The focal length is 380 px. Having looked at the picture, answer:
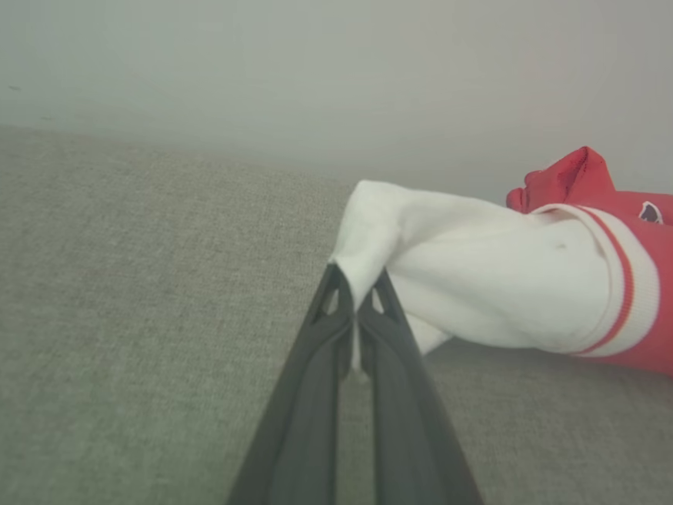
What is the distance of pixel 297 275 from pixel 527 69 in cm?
30.2

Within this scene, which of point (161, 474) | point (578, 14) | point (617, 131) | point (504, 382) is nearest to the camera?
point (161, 474)

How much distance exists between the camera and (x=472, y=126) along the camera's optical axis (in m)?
0.37

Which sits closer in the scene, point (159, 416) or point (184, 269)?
point (159, 416)

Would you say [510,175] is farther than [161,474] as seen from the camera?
Yes

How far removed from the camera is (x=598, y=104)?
0.34m

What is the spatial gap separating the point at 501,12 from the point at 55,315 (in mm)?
367

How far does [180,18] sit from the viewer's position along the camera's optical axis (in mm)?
314

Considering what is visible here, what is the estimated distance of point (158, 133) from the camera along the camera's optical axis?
377 millimetres

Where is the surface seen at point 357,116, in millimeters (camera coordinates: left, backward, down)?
(-20, -370, -136)

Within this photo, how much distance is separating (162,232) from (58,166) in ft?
0.28

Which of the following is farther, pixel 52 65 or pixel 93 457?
pixel 52 65

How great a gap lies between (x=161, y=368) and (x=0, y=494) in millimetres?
52

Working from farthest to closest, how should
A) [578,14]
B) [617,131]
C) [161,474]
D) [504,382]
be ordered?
[617,131]
[578,14]
[504,382]
[161,474]

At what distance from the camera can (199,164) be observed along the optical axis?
240mm

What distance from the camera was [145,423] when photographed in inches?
4.92

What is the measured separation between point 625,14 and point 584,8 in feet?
0.12

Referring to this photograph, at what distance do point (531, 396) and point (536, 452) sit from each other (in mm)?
24

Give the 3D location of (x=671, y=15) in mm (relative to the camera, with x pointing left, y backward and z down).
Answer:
(-286, -278, -204)

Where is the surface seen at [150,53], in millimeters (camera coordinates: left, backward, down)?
(163, -330, -174)

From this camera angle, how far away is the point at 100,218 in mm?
188

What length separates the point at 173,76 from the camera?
1.131 ft

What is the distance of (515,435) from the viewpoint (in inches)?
5.49
